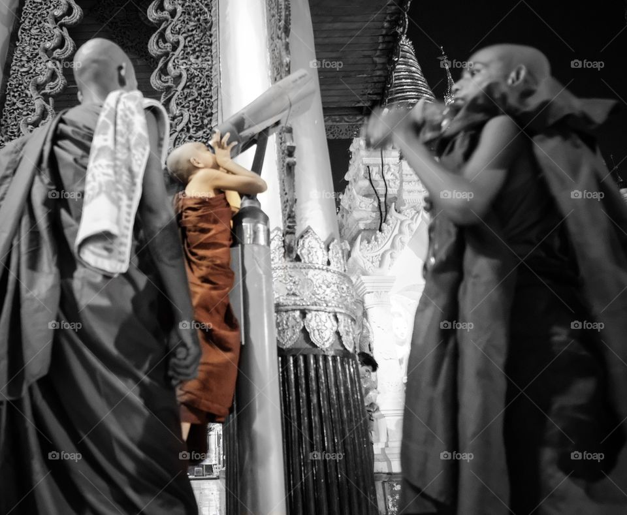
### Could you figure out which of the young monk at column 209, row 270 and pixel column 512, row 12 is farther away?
young monk at column 209, row 270

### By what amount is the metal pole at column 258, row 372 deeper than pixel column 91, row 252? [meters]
0.48

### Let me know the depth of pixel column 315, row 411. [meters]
3.70

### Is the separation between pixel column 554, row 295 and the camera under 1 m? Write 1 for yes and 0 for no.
0

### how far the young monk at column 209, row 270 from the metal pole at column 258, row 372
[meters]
0.44

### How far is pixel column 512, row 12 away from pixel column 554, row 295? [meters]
1.00

